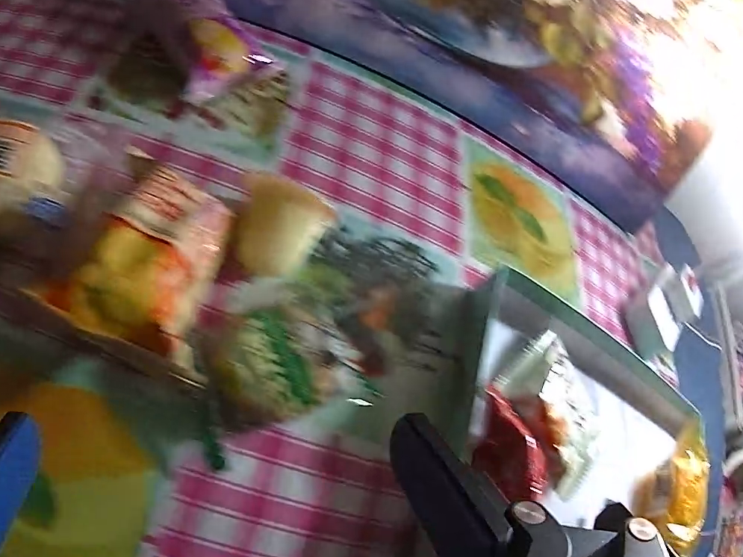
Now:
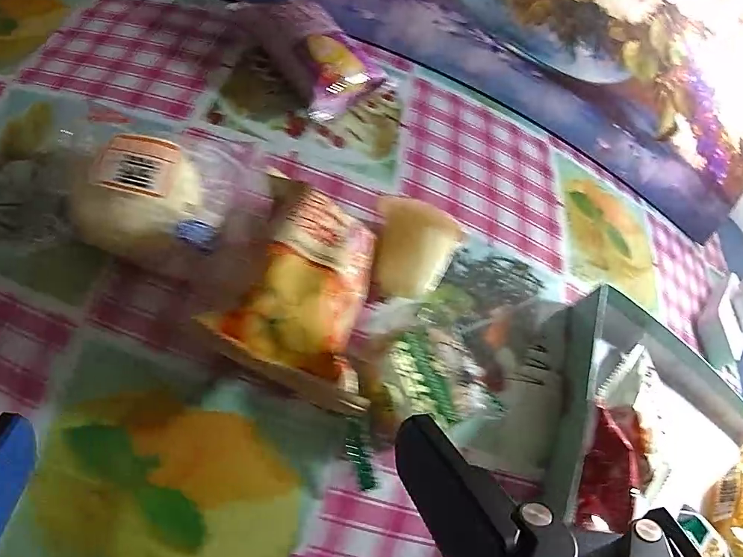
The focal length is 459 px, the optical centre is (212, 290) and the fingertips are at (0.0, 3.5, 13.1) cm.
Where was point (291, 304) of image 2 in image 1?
[118, 275]
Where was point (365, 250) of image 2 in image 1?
[216, 226]
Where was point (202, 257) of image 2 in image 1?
[54, 234]
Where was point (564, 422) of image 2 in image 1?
[457, 409]
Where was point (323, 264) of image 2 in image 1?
[160, 238]
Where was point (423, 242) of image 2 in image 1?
[281, 218]
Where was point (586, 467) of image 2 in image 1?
[477, 457]
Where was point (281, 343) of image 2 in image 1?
[105, 314]
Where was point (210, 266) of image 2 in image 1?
[62, 244]
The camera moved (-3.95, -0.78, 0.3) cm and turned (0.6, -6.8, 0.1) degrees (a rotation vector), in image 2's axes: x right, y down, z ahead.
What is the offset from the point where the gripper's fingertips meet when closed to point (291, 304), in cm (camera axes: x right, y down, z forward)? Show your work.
Same point in image 1: (118, 275)
Lens distortion: small
Without the rotation = (118, 275) rotated by (-0.6, 6.8, -0.1) degrees = (174, 280)
Disparity in x = 174 - 291 = -117 px
Pixels from centre = 174 - 212 = -38 px
Depth = (focal length * move right - pixels from centre * move ahead) / disparity = (459 * (-3.95) - (-38) * 0.3) / (-117) = (-1813.05 - (-11.4)) / (-117) = -1801.65 / (-117) = 15.4 cm
Right of the camera = (x - centre x) * depth / focal length = (291 - 212) * 15.4 / 459 = 2.7 cm
Down from the camera = (y - centre y) * depth / focal length = (304 - 290) * 15.4 / 459 = 0.5 cm
From the fingertips = (right, down, depth) - fingertips = (2.7, 0.5, 15.4) - (0.0, 3.5, 13.1) = (2.7, -3.0, 2.3) cm
Between the fingers? no
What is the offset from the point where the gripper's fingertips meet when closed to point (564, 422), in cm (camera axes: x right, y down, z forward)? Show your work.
Same point in image 1: (457, 409)
Lens distortion: too large to triangulate
Depth ≈ 17.8 cm
Right of the camera ≈ 18.2 cm
Down from the camera ≈ 6.8 cm
From the fingertips = (right, down, depth) - fingertips = (18.2, 6.8, 17.8) - (0.0, 3.5, 13.1) = (18.2, 3.3, 4.7) cm
Between the fingers? no
